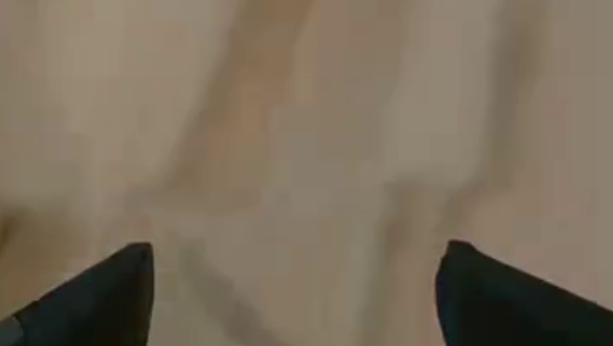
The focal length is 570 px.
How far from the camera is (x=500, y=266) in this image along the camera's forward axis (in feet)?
0.320

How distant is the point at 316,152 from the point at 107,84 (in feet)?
0.271

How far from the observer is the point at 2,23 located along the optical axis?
8.23 inches

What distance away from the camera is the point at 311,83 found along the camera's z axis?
0.719 feet

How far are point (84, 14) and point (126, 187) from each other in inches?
3.05

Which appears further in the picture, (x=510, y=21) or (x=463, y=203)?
(x=510, y=21)

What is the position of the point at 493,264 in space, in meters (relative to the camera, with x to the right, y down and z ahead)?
(0.031, 0.015, 0.099)

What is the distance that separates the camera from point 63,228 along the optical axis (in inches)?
7.16

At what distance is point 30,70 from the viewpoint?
203mm

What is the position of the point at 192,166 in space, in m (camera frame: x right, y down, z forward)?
(-0.041, -0.002, 0.198)

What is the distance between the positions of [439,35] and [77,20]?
145mm

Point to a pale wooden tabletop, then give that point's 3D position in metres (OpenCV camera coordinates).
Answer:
(376, 116), at (0.025, -0.021, 0.218)

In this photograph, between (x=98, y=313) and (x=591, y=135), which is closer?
(x=98, y=313)

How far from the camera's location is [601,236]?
212mm

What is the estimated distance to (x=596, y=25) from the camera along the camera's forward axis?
0.250 meters

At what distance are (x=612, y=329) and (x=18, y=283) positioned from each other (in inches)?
6.46

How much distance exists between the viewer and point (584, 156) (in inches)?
8.83

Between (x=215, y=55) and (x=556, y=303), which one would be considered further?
(x=215, y=55)
